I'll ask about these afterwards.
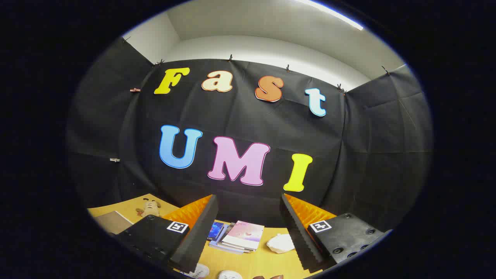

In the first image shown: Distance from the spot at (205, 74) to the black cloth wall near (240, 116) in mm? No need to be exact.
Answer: 516
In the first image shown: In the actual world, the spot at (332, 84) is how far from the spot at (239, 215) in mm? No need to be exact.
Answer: 1401
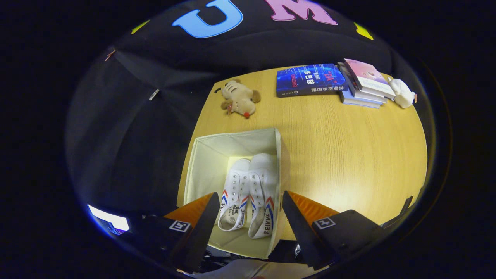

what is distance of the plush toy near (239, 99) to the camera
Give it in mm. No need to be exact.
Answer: 452
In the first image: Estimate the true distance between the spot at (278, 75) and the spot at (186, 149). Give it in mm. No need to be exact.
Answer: 899
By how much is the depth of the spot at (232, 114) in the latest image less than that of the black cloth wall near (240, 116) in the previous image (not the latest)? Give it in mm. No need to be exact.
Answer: 263
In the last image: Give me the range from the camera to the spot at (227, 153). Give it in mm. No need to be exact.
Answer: 366
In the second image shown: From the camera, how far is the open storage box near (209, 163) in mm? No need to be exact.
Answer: 318
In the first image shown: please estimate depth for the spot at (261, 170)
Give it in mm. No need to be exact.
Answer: 757
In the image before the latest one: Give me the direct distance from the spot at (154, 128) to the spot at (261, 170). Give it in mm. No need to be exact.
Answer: 862
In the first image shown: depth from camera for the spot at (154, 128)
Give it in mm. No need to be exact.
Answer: 761
